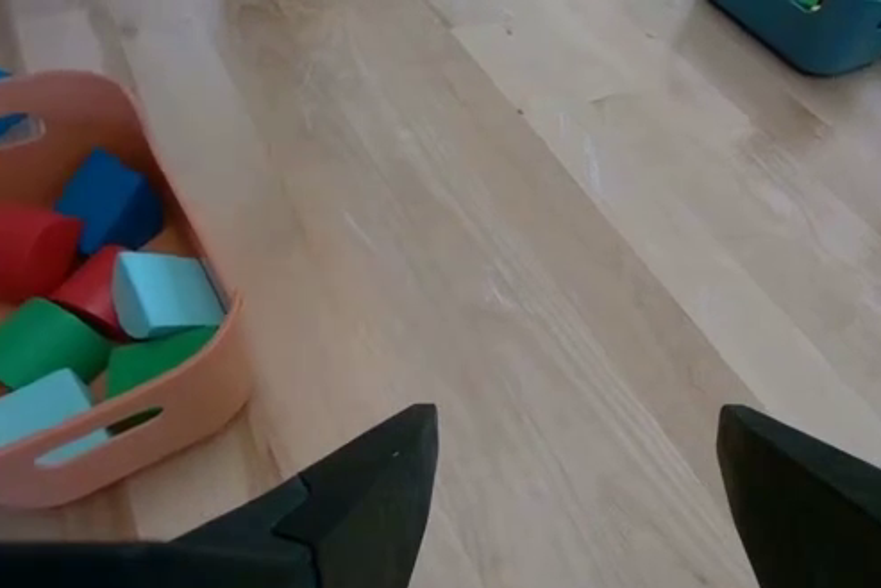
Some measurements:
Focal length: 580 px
### Tell me how the hand must move, in its own frame, to be at the blue block located at <109, 197>. Report lengths in inches.
left: 7.1in; up: 0.8in; forward: 5.5in

### What translation, sideways and vertical only, points the jaws at the red block located at <13, 252>, in inches?
left: 7.8in; up: 0.2in

### For alignment with the grey-blue plastic bin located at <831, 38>, how much vertical motion in the tool frame does the gripper need, in inches?
up: 3.9in

### Does the grey-blue plastic bin appear on the left or right relative to the tool tip?
right

### What's the approach distance from the fingertips to the grey-blue plastic bin, in inches?
approx. 12.8in

### How far forward along the approach axis does the red block located at <13, 252> sit relative to the gripper's fingertips, in inches?
approx. 4.4in

